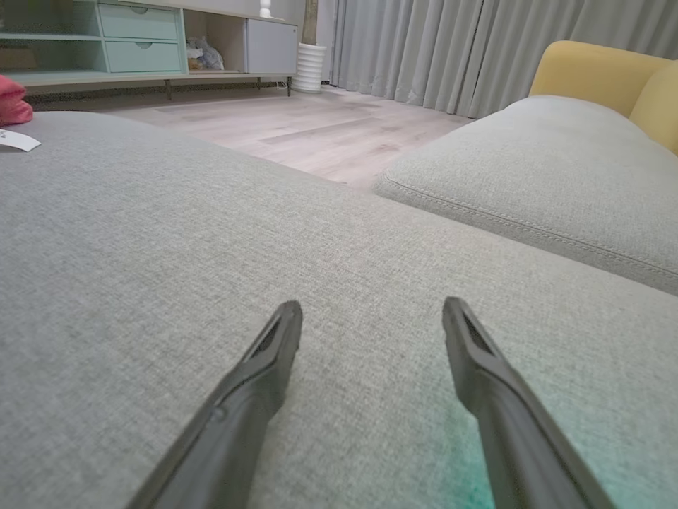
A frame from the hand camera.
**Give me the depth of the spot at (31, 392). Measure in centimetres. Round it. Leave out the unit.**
9

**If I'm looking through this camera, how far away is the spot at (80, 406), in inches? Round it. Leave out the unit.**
3

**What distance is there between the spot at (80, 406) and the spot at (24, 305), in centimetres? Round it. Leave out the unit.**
5

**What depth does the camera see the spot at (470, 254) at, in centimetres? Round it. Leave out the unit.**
19

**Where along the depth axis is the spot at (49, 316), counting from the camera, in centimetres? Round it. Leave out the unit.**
12

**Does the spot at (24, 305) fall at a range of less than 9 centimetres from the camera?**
no

